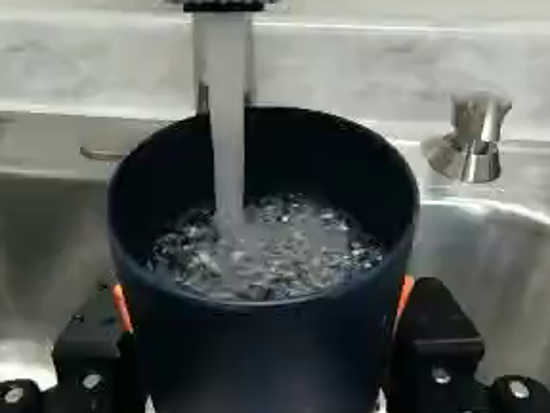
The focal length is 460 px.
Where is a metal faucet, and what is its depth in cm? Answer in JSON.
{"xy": [463, 153], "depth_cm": 35.6}
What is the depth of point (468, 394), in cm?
12.2
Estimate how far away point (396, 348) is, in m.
0.132
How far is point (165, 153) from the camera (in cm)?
13.3
